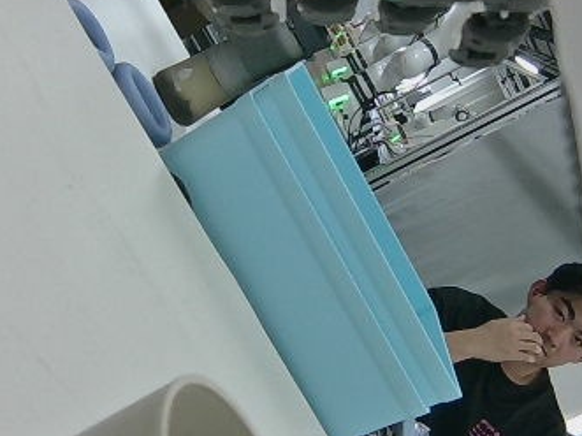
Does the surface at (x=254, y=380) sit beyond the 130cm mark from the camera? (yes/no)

No

